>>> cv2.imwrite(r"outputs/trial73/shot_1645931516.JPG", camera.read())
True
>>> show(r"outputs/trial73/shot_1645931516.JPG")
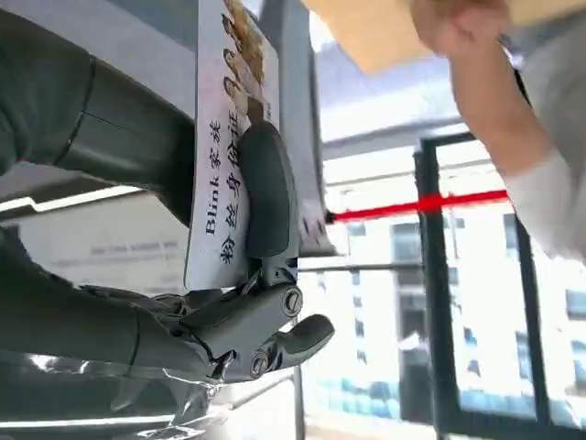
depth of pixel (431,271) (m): 3.40
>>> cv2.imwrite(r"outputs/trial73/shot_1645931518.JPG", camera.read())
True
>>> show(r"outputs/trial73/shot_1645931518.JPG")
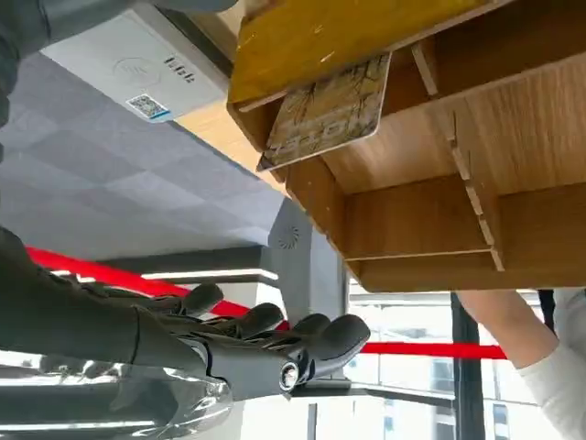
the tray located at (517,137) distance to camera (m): 0.23
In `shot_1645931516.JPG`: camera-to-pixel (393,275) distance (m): 3.60
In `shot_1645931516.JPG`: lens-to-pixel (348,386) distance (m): 3.71
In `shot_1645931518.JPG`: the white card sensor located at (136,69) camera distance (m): 0.24
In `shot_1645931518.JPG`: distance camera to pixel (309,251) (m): 1.38
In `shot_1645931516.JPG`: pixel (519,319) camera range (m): 3.19
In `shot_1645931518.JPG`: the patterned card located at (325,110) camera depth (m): 0.17
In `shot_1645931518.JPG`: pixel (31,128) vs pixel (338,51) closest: pixel (338,51)
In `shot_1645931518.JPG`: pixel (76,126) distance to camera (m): 1.82
